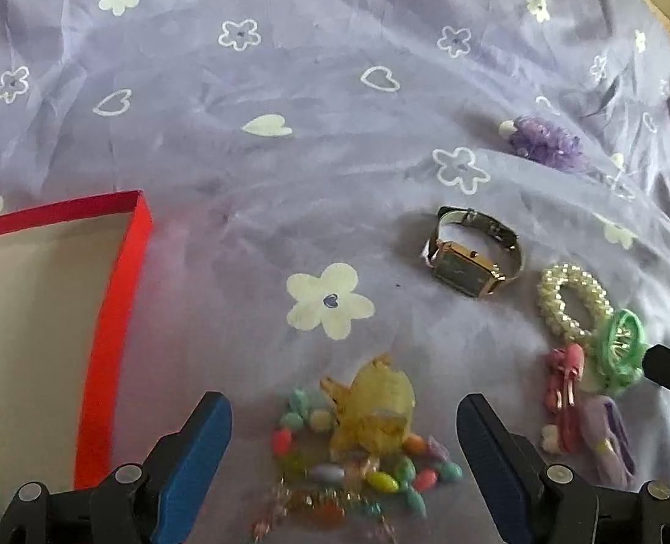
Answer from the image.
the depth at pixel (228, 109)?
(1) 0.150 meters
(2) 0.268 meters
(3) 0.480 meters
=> (2) 0.268 meters
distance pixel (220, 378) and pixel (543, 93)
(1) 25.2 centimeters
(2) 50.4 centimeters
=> (2) 50.4 centimeters
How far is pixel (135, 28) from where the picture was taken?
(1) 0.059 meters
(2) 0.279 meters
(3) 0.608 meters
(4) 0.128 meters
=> (2) 0.279 meters
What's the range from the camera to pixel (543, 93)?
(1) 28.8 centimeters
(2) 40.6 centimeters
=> (2) 40.6 centimeters
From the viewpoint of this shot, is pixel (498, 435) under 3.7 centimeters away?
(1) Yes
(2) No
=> (2) No
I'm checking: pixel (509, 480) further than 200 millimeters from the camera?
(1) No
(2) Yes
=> (1) No
